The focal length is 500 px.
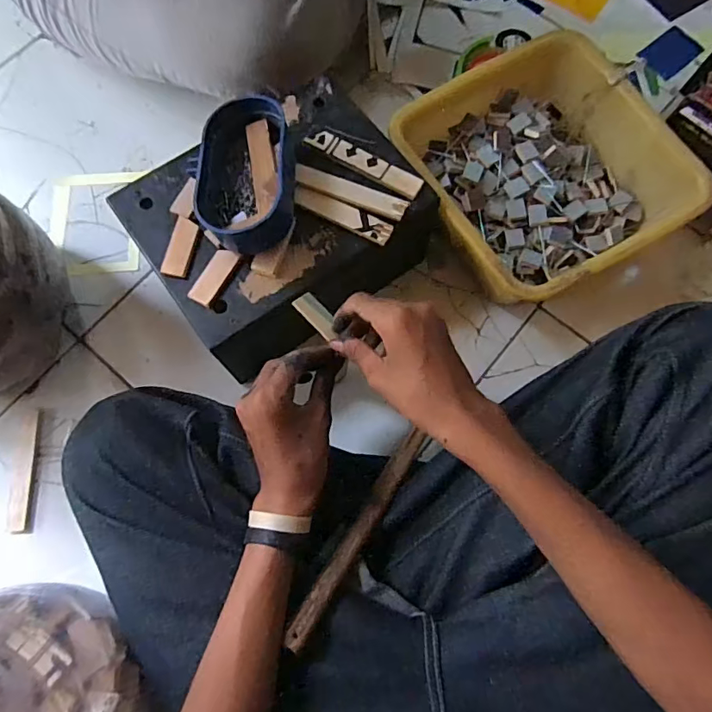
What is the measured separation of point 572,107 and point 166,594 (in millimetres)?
683

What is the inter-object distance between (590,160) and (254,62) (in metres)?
0.41

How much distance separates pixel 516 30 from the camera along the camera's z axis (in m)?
0.74

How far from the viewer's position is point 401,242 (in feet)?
2.03

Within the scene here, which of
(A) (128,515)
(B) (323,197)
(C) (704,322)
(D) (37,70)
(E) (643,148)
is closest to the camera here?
(C) (704,322)

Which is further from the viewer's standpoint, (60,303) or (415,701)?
(60,303)

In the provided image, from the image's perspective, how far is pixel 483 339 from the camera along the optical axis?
606 millimetres

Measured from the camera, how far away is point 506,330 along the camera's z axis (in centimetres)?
60.9

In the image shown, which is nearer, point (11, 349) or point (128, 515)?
point (128, 515)

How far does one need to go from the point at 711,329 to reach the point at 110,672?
54.4cm

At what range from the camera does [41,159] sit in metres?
0.66

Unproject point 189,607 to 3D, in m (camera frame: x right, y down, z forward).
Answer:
(-0.136, 0.204, 0.405)

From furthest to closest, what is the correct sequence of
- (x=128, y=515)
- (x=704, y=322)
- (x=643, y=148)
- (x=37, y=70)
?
(x=37, y=70) → (x=643, y=148) → (x=128, y=515) → (x=704, y=322)

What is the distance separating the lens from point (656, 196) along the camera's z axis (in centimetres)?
57.7

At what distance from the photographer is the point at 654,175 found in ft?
1.86

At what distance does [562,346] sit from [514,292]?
0.14 m

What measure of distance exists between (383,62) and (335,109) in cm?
24.5

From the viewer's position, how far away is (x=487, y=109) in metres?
0.61

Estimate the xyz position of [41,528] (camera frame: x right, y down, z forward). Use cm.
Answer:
(-34.2, 18.8, 54.1)

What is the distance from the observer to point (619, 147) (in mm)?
591

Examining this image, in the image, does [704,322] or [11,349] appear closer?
[704,322]

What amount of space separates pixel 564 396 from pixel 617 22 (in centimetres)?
67.7

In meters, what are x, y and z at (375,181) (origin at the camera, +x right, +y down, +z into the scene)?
(0.020, -0.176, 0.503)
